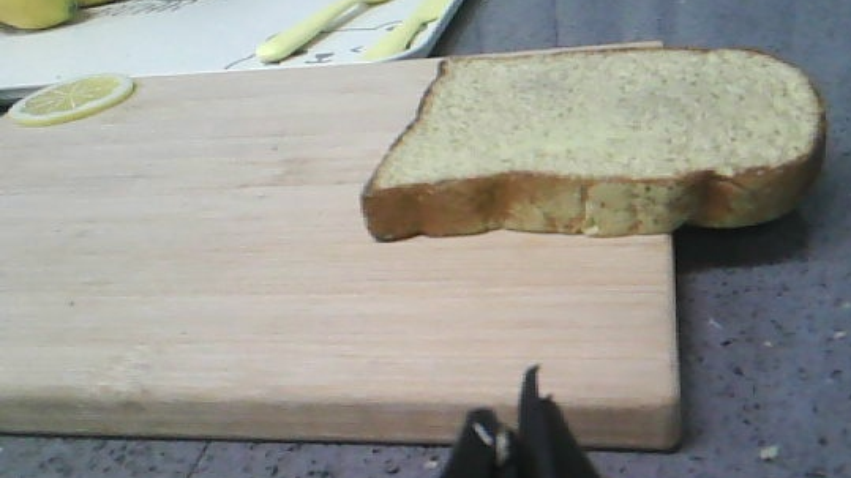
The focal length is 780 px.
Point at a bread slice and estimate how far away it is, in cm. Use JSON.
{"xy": [611, 141], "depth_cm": 25.0}
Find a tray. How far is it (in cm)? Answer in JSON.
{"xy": [146, 35], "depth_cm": 53.8}
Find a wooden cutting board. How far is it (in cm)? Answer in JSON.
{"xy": [198, 286], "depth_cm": 24.0}
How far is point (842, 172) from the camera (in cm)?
28.3
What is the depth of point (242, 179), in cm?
29.9
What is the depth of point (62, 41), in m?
0.551
